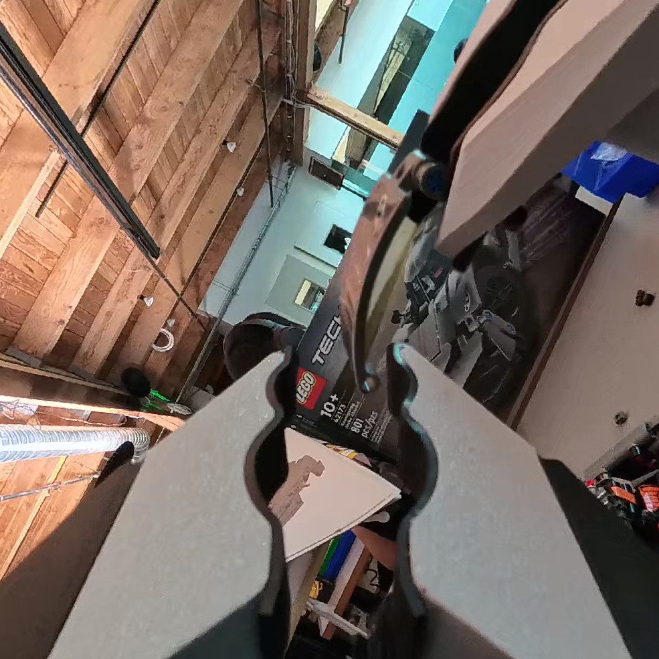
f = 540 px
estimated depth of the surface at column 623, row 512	10.9 in
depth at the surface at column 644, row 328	17.5 in
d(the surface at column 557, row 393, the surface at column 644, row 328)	4.6 in
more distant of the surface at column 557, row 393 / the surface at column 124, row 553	the surface at column 557, row 393
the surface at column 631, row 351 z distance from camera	17.6 in
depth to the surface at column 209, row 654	2.4 in
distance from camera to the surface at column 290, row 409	4.7 in
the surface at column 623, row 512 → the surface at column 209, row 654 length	11.2 in
